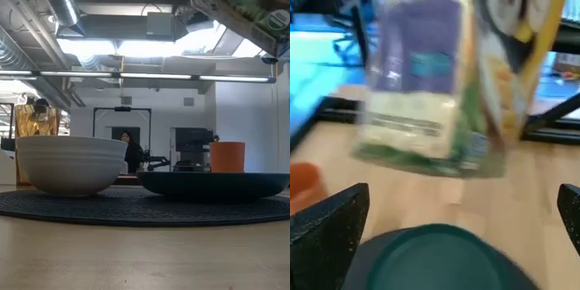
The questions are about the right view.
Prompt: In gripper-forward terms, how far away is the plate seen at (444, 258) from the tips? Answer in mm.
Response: 207 millimeters ahead.

